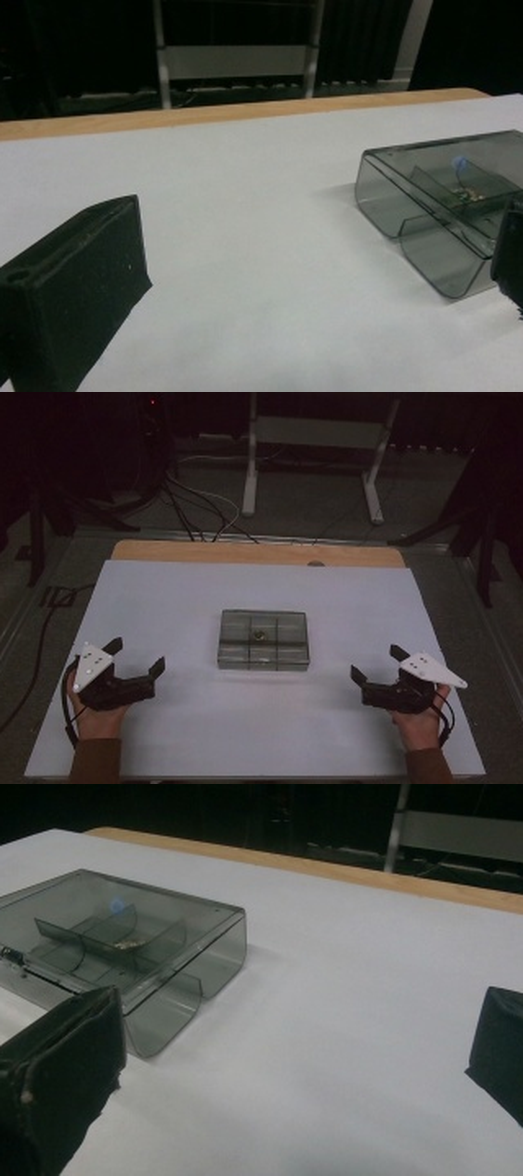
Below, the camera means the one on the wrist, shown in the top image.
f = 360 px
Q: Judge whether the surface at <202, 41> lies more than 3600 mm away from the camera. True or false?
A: false
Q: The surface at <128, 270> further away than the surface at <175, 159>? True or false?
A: false
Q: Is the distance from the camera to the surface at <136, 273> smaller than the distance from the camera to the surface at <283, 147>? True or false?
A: true
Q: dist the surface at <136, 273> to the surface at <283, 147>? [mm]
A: 301
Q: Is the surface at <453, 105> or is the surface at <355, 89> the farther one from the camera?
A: surface at <355, 89>
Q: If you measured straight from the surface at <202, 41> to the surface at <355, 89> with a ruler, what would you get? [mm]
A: 1106
